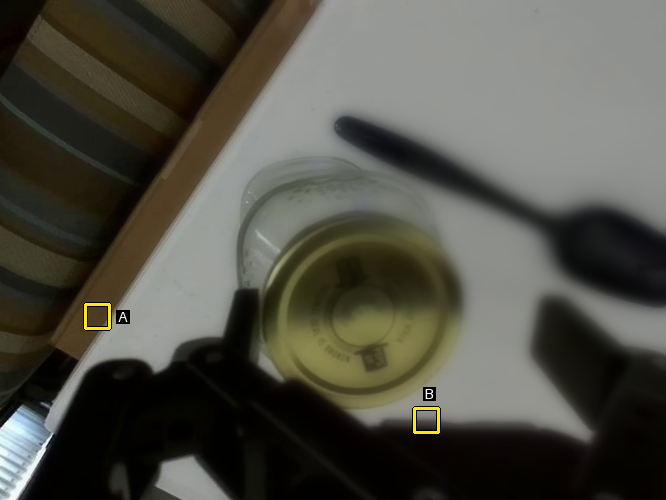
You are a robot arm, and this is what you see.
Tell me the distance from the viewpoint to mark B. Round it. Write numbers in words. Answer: Thirty-eight centimetres
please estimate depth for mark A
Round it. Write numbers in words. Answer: Thirty-six centimetres
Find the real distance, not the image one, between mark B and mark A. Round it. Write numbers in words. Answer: Twenty-five centimetres
